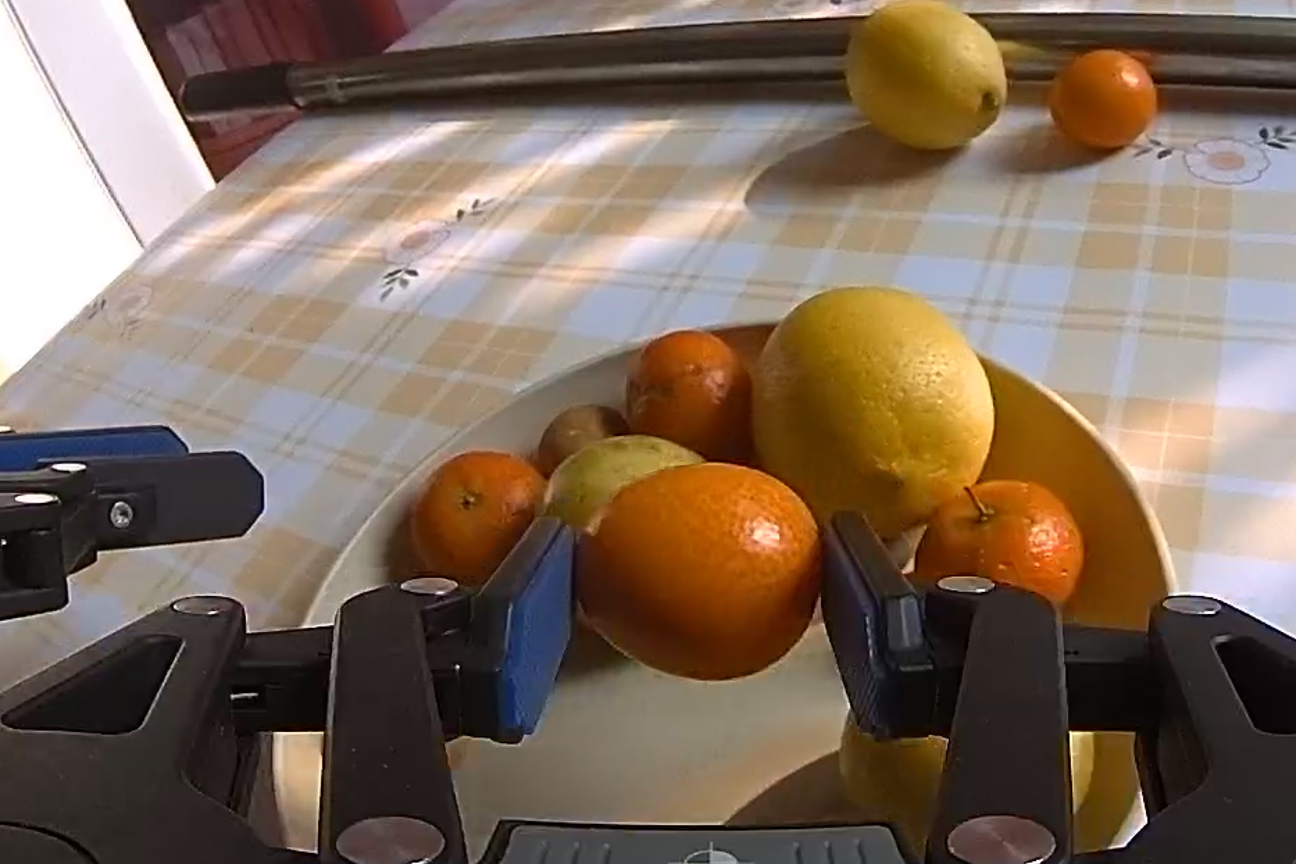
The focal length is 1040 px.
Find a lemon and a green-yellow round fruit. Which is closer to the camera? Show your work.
Lemon: pixel (927, 74), depth ≈ 35.5 cm
Green-yellow round fruit: pixel (888, 782), depth ≈ 15.7 cm
Compare the depths: 15.7 < 35.5
Closer to the camera: green-yellow round fruit
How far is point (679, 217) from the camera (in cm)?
39.4
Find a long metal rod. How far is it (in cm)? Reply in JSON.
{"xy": [1289, 54], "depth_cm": 34.2}
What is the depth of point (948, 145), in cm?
37.3
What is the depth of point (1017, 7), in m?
0.475
